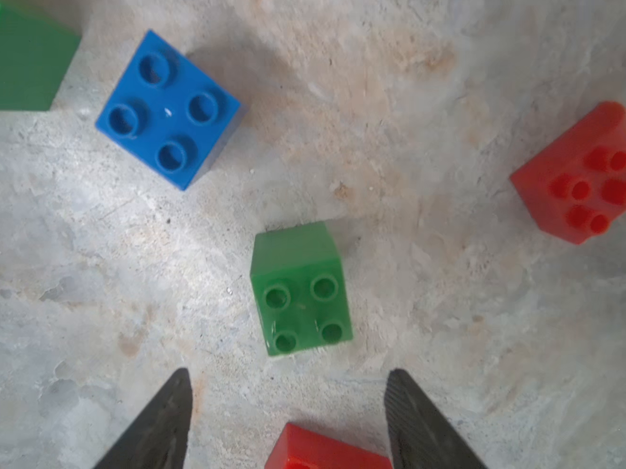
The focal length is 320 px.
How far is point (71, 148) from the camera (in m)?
0.133
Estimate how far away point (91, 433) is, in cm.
16.6
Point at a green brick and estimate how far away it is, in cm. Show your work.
Position in the image: (300, 289)
Edge pixels: (255, 297), (344, 279)
Span in pixels = sqrt((344 - 255)^2 + (297 - 279)^2) = 91 px
Physical span: about 3.2 cm
Depth = focal length * physical span / span in pixels = 320 * 3.2 / 91 = 11.3 cm
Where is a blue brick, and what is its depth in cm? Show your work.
Position in the image: (167, 108)
Edge pixels: (135, 156), (200, 69)
Span in pixels = sqrt((200 - 135)^2 + (156 - 69)^2) = 109 px
Physical span: about 3.1 cm
Depth = focal length * physical span / span in pixels = 320 * 3.1 / 109 = 9.1 cm
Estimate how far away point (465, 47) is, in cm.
13.0
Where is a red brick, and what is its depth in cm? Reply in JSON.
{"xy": [328, 450], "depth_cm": 16.5}
